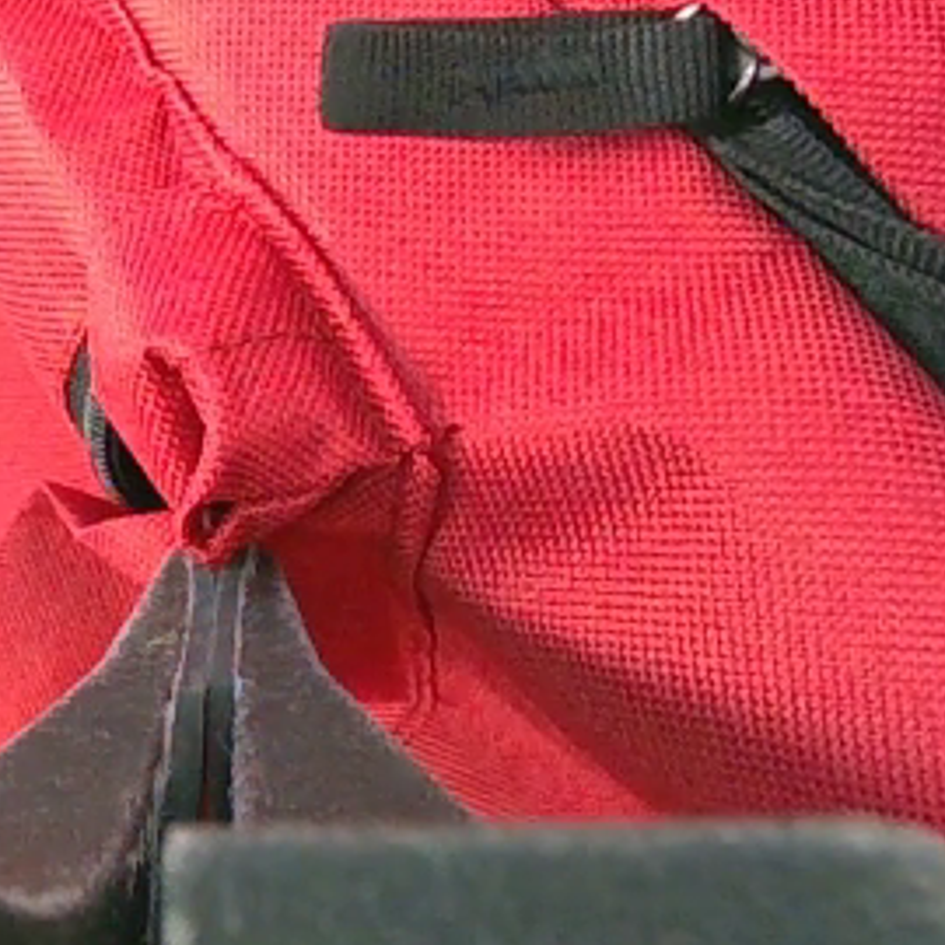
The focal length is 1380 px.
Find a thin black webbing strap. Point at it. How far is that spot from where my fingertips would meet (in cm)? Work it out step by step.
Where the fingertips would meet: pixel (226, 585), depth ~ 14.9 cm
Thin black webbing strap: pixel (617, 71), depth ~ 14.4 cm
Forward = object depth - fingertip depth = 14.4 - 14.9 = -0.5 cm
Right of the fingertips ~ 4.1 cm
Down from the fingertips ~ -5.4 cm
Straight-line distance = sqrt(forward**2 + right**2 + down**2) = sqrt((-0.5)**2 + 4.1**2 + (-5.4)**2) = 6.8 cm
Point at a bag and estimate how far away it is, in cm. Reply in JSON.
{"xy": [799, 439], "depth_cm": 13.4}
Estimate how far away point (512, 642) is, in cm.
15.0
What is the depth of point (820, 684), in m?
0.129
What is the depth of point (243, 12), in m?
0.162
